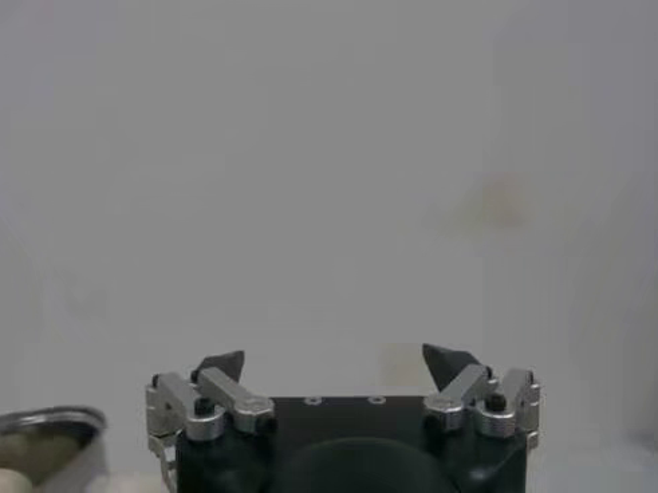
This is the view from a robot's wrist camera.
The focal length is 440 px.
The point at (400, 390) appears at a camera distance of 56.4 centimeters.
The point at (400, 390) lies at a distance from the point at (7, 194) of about 59.6 centimeters.
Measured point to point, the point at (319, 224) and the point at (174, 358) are 26.5 centimeters apart.
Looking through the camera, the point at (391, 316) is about 56.3 centimeters away.
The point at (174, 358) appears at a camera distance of 58.4 centimeters.
